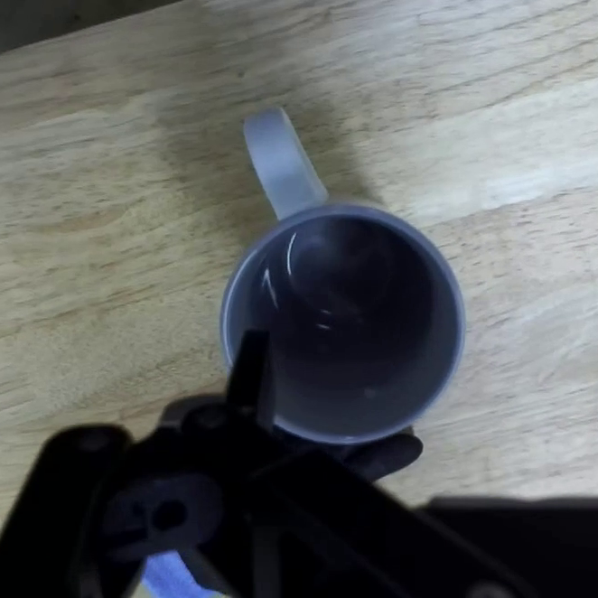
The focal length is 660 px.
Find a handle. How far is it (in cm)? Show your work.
Position in the image: (294, 188)
Edges: (257, 174), (303, 151)
Size in pixels = sqrt((303 - 257)^2 + (174 - 151)^2) = 51 px
True size: about 1.9 cm
Distance from the camera = focal length * true size / size in pixels = 660 * 1.9 / 51 = 24.6 cm
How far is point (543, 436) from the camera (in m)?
0.374
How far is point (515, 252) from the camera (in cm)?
34.9
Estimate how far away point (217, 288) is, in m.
0.356
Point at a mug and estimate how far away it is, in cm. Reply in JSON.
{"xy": [341, 283], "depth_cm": 34.8}
